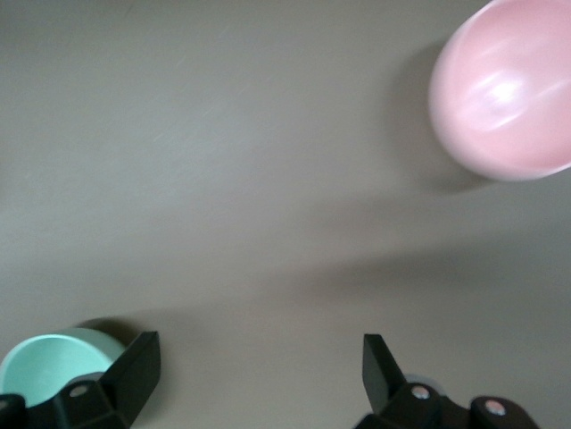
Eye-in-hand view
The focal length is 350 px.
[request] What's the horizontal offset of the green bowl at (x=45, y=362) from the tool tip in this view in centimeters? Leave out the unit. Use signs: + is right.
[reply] -24.5
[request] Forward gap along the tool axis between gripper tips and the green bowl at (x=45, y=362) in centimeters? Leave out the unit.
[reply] 18.9
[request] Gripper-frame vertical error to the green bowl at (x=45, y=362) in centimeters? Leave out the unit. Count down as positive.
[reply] +11.8
